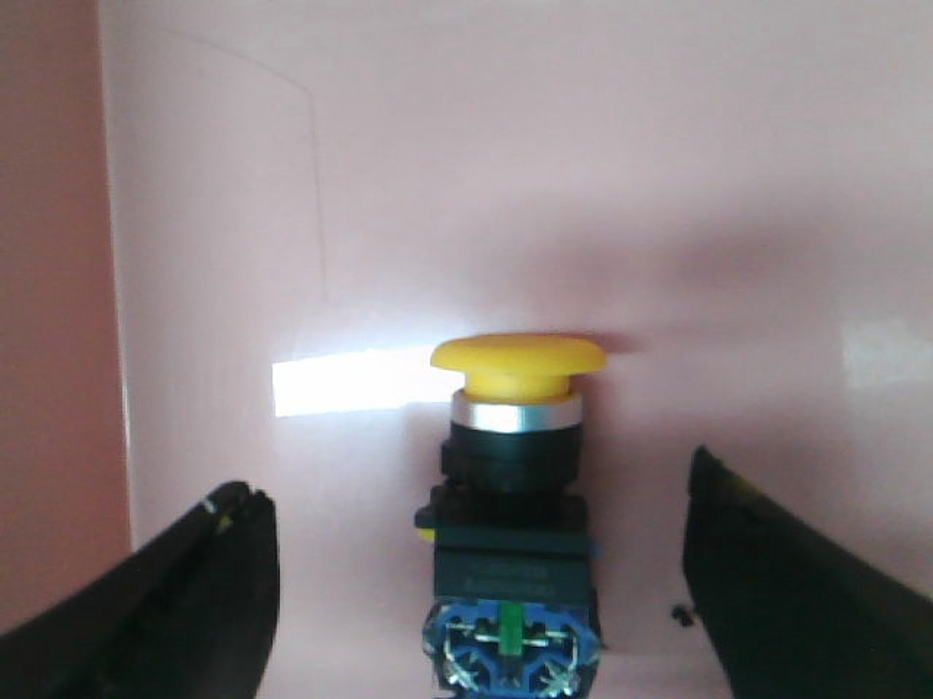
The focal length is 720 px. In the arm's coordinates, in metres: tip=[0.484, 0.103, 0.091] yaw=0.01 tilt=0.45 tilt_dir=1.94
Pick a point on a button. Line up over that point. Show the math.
Button: at (510, 510)
Where the gripper would land: (507, 492)
Gap right in the image ≈ 0.000 m
Gap up in the image ≈ -0.004 m
Image right, in the arm's axes = (cos(yaw), sin(yaw)) = (cos(0.01), sin(0.01)) = (1.000, 0.010)
Image up, in the arm's axes = (-sin(yaw), cos(yaw)) = (-0.010, 1.000)
Move = gap right × image right + gap up × image up = 0.000 × (1.000, 0.010) + (-0.004) × (-0.010, 1.000) = (0.000, -0.004) m
Goal = tip + move = (0.484, 0.103) + (0.000, -0.004) = (0.484, 0.099) m
Length of the move = √(0.000² + (-0.004)²) = 0.004 m
Lined up already (within 0.02 m)? 0.004 < 0.02, so yes
